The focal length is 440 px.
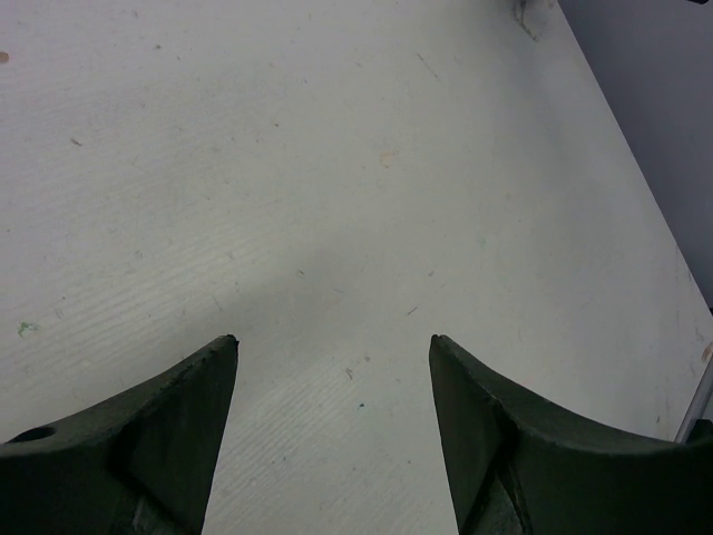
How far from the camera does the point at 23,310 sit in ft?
0.599

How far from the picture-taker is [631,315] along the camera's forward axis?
0.435 m

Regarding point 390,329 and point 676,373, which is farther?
point 676,373

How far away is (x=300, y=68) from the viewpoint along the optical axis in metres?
0.284

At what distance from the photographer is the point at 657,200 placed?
554 mm

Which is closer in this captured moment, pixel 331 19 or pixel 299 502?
pixel 299 502

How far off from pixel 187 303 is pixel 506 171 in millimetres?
285

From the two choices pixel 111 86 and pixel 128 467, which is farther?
pixel 111 86

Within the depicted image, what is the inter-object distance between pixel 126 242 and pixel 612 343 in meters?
0.411

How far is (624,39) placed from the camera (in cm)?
50.3

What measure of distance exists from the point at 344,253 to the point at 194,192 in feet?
0.309

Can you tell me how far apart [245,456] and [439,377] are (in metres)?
0.131

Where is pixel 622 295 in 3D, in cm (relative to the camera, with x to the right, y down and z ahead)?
(26.0, 2.5, 43.3)

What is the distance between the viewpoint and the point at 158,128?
0.228 metres

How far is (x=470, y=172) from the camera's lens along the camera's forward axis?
351mm

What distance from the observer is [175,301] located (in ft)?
0.705

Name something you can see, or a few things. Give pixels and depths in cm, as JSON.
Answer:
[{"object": "table", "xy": [279, 168], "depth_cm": 26.1}]

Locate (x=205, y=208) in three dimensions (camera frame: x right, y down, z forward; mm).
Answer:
(-85, -33, 233)
